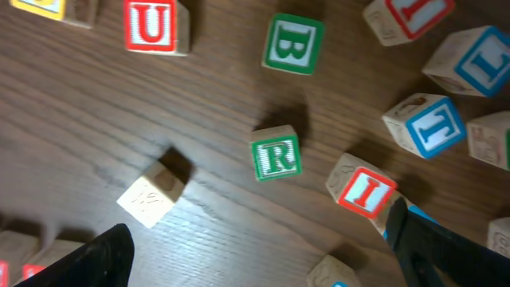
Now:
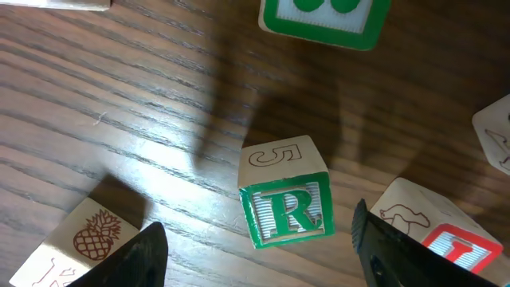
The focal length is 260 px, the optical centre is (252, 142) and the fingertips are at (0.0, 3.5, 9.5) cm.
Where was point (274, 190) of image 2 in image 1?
[268, 144]
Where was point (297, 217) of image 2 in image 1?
[281, 161]
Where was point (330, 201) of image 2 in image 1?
[298, 152]
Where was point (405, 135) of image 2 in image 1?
[346, 126]
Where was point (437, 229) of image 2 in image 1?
[358, 171]
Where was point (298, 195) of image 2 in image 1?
[281, 148]
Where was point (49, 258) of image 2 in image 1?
[143, 185]
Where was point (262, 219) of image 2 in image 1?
[262, 161]
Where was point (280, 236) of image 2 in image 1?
[272, 172]
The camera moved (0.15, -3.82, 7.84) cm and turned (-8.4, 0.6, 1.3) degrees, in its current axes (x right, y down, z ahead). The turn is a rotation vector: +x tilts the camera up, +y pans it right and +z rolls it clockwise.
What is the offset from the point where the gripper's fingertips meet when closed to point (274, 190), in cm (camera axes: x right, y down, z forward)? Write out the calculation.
Match in image 1: (268, 144)
Lens distortion: small
Corrected for the turn = (268, 144) rotated by (8.4, -0.6, -1.3) degrees = (265, 105)
Disparity in y = 105 − 190 = -85 px
Pixels from centre = 105 − 142 = -37 px
Depth = (focal length × move down − pixels from centre × move ahead) ÷ disparity = (260 × (-3.82) − (-37) × 7.84) ÷ (-85) = (-993.2 − (-290.08)) ÷ (-85) = -703.12 ÷ (-85) = 8.3 cm
Right of the camera = (x − centre x) × depth ÷ focal length = (274 − 252) × 8.3 ÷ 260 = 0.7 cm
Down from the camera = (y − centre y) × depth ÷ focal length = (190 − 142) × 8.3 ÷ 260 = 1.5 cm
From the fingertips = (right, down, depth) − fingertips = (0.7, 1.5, 8.3) − (0.0, 3.5, 9.5) = (0.7, -2.0, -1.2) cm
Between the fingers? no
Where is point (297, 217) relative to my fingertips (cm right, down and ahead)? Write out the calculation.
Match in image 1: (281, 161)
Lens distortion: small
Corrected for the turn = (281, 161) rotated by (8.4, -0.6, -1.3) degrees = (278, 122)
Disparity in y = 122 − 217 = -95 px
Pixels from centre = 122 − 142 = -20 px
Depth = (focal length × move down − pixels from centre × move ahead) ÷ disparity = (260 × (-3.82) − (-20) × 7.84) ÷ (-95) = (-993.2 − (-156.8)) ÷ (-95) = -836.4 ÷ (-95) = 8.8 cm
Right of the camera = (x − centre x) × depth ÷ focal length = (297 − 252) × 8.8 ÷ 260 = 1.5 cm
Down from the camera = (y − centre y) × depth ÷ focal length = (217 − 142) × 8.8 ÷ 260 = 2.5 cm
From the fingertips = (right, down, depth) − fingertips = (1.5, 2.5, 8.8) − (0.0, 3.5, 9.5) = (1.5, -1.0, -0.7) cm
Between the fingers? maybe
